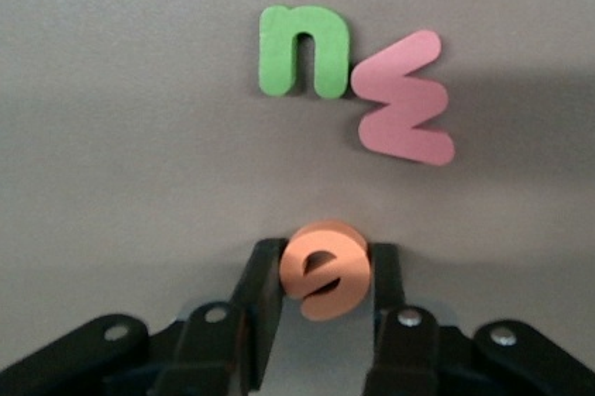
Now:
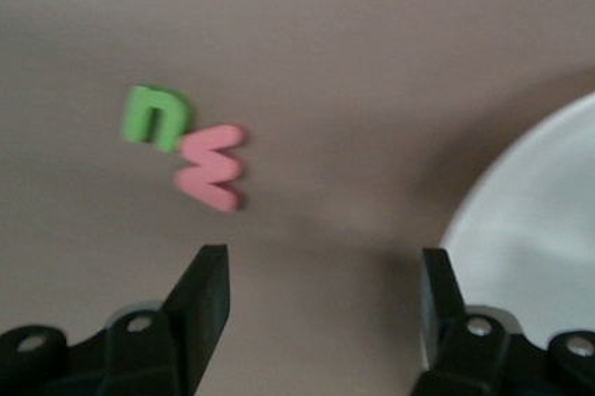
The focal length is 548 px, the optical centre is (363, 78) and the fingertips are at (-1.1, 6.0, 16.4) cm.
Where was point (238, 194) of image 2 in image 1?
[455, 134]
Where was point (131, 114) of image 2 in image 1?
[267, 48]
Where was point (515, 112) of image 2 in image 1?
out of view
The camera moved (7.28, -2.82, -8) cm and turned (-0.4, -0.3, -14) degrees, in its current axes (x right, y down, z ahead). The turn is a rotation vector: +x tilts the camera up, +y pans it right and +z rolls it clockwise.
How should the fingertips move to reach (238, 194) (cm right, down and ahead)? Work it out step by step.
Same point in image 1: (455, 134)
Lens distortion: small
With the camera's turn undone = (455, 134) rotated by (0.4, 0.3, 14) degrees = (442, 151)
Disparity in x = 442 - 238 = 204 px
Pixels from centre = 442 - 363 = 79 px
Depth = (focal length · move right - pixels from centre · move ahead) / disparity = (548 · 7.28 - 79 · (-8)) / 204 = (3989.44 - (-632)) / 204 = 4621.44 / 204 = 22.7 cm
Right of the camera = (x - centre x) · depth / focal length = (238 - 363) · 22.7 / 548 = -5.2 cm
Down from the camera = (y - centre y) · depth / focal length = (194 - 78) · 22.7 / 548 = 4.8 cm
Offset = (right, down, depth) - fingertips = (-5.2, 4.8, 22.7) - (-1.1, 6.0, 16.4) = (-4.1, -1.2, 6.3) cm
Between the fingers? no
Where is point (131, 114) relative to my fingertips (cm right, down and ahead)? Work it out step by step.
Same point in image 1: (267, 48)
Lens distortion: small
With the camera's turn undone = (267, 48) rotated by (0.4, 0.3, 14) degrees = (280, 22)
Disparity in x = 280 - 131 = 149 px
Pixels from centre = 280 - 363 = -83 px
Depth = (focal length · move right - pixels from centre · move ahead) / disparity = (548 · 7.28 - (-83) · (-8)) / 149 = (3989.44 - 664) / 149 = 3325.44 / 149 = 22.3 cm
Right of the camera = (x - centre x) · depth / focal length = (131 - 363) · 22.3 / 548 = -9.4 cm
Down from the camera = (y - centre y) · depth / focal length = (114 - 78) · 22.3 / 548 = 1.5 cm
Offset = (right, down, depth) - fingertips = (-9.4, 1.5, 22.3) - (-1.1, 6.0, 16.4) = (-8.3, -4.5, 5.9) cm
Between the fingers? no
